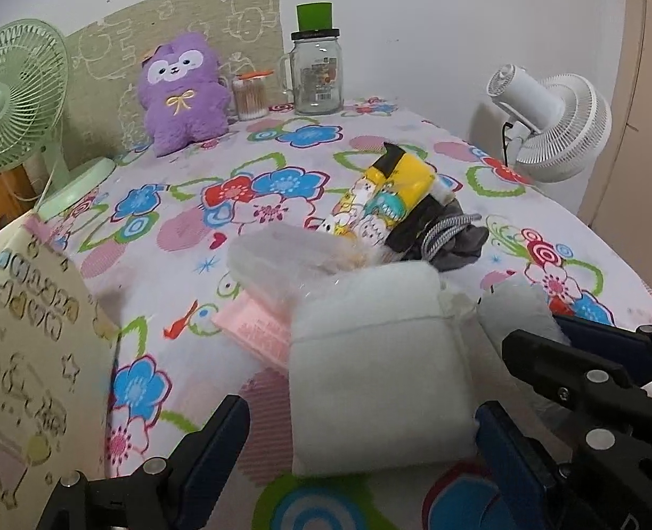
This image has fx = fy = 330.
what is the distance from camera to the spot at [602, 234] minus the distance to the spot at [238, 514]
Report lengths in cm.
80.5 centimetres
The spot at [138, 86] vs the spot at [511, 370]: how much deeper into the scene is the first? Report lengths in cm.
31.3 centimetres
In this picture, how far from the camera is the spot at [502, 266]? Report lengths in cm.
19.0 centimetres
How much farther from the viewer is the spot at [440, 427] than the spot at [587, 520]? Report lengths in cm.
6.7 centimetres
